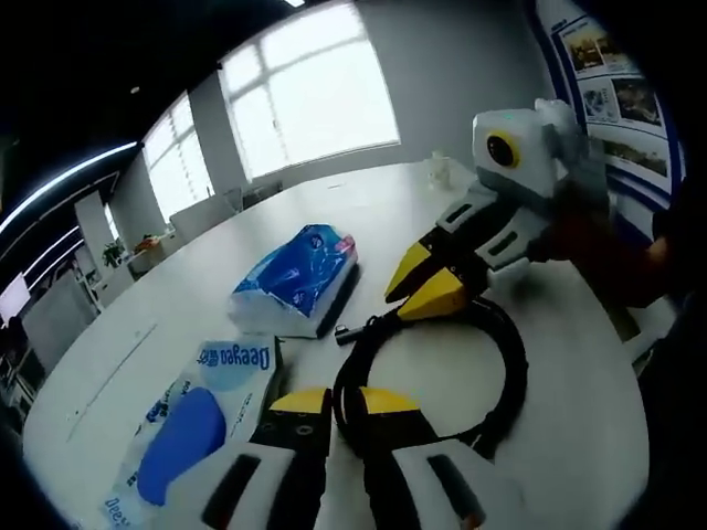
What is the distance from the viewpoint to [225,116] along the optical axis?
6.392 feet

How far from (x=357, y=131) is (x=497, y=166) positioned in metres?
2.14

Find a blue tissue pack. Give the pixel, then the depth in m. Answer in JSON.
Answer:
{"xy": [296, 276], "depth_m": 0.217}

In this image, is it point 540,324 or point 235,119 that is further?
point 235,119

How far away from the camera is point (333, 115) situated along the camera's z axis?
180.3 cm

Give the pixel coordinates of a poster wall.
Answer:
[619,99]

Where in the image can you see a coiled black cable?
[510, 364]

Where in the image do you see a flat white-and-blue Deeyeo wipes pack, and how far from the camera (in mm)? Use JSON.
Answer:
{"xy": [194, 425], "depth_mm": 110}

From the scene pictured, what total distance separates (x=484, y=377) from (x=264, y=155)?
2.75m

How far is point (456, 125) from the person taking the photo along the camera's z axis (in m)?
1.50

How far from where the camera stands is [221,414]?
0.398ft

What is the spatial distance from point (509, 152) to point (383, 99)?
83.48 inches

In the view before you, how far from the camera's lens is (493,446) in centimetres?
8.1

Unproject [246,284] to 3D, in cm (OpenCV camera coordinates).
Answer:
(-8.8, 0.4, 18.4)

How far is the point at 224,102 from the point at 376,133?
6.105 feet

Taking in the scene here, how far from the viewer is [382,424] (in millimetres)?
76

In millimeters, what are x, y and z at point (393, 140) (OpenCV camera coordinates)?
(380, -1233, 1795)

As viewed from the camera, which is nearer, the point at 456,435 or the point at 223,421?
the point at 456,435

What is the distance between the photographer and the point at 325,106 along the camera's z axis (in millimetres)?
1767

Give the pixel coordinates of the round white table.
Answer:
(563, 453)

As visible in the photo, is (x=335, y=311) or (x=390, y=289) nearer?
(x=390, y=289)

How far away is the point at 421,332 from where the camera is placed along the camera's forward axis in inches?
6.63
